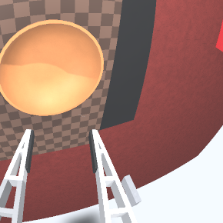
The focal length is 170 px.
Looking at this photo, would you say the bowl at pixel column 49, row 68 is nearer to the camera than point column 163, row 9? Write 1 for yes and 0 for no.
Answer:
1
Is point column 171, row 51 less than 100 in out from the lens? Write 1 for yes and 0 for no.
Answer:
1
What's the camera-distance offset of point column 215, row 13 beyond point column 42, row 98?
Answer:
about 38 in
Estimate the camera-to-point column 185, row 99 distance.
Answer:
about 74 in
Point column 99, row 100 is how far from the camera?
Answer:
about 11 in
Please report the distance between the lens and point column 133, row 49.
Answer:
about 9 in
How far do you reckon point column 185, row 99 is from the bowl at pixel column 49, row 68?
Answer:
about 77 in
